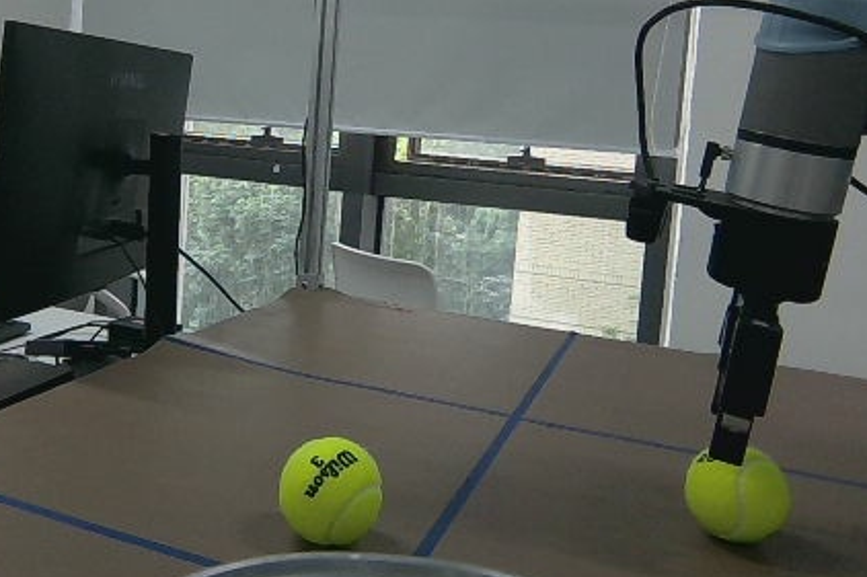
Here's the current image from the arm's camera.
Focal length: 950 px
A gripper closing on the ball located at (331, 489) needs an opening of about 7 centimeters.
